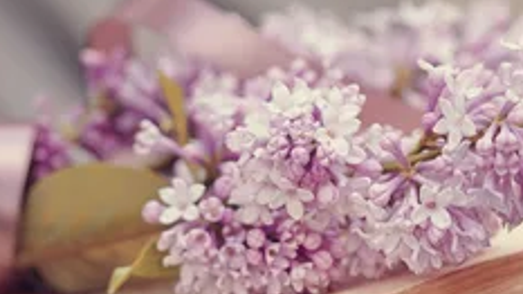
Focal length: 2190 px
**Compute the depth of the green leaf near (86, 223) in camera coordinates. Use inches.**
Somewhere near 24.9 inches.

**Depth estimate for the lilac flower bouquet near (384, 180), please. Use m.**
That's 0.570 meters.

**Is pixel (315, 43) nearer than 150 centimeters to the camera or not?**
Yes.

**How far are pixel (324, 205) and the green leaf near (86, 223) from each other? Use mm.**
Around 96 millimeters.

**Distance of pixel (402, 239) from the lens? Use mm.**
Pixel (402, 239) sits about 563 millimeters away.

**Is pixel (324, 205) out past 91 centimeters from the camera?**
No.

